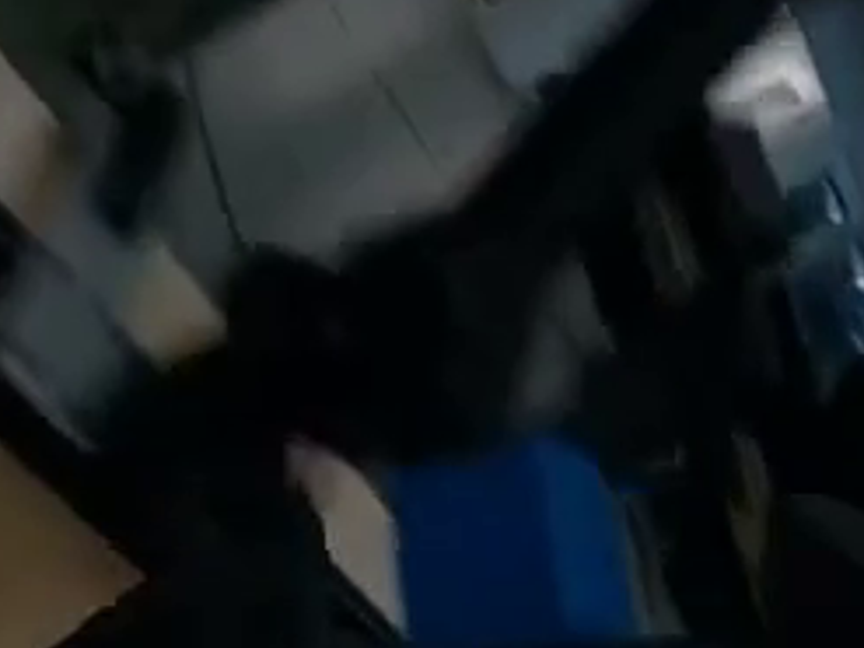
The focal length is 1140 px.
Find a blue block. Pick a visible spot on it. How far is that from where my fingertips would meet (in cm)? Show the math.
Where the fingertips would meet: pixel (564, 551), depth ≈ 11.0 cm
Blue block: pixel (508, 516), depth ≈ 20.9 cm
Ahead = object depth - fingertip depth = 20.9 - 11.0 = 9.9 cm
Right of the fingertips ≈ -0.1 cm
Down from the fingertips ≈ 1.1 cm
Distance = √(ahead² + right² + down²) = √(9.9² + (-0.1)² + 1.1²) = 10.0 cm
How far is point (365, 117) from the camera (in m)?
3.525
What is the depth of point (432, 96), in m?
3.622
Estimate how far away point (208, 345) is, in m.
0.425
